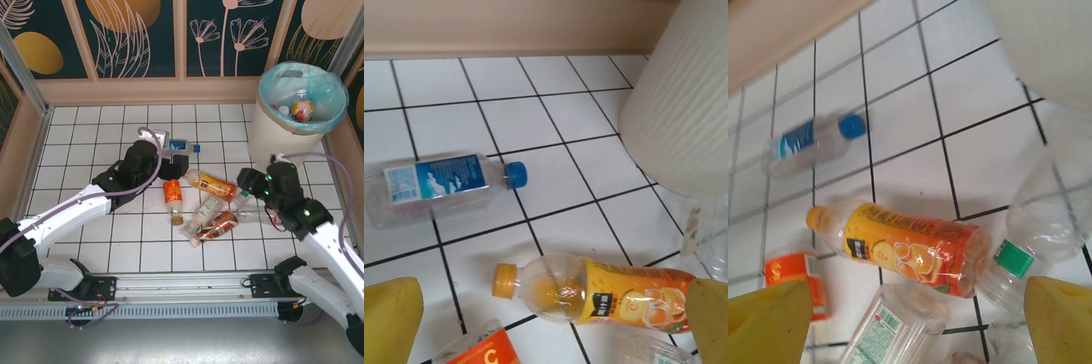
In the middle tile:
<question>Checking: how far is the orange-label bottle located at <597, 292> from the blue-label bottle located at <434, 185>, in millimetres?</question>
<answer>Best guess: 180 millimetres.</answer>
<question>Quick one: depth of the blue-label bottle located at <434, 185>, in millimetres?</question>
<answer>I'd say 287 millimetres.</answer>
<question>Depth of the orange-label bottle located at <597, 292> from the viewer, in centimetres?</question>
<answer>Estimated at 26.3 centimetres.</answer>
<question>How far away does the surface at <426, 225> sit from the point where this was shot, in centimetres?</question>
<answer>About 31.9 centimetres from the camera.</answer>
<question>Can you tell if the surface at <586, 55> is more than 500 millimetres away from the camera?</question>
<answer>yes</answer>
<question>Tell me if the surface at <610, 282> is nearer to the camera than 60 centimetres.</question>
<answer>yes</answer>
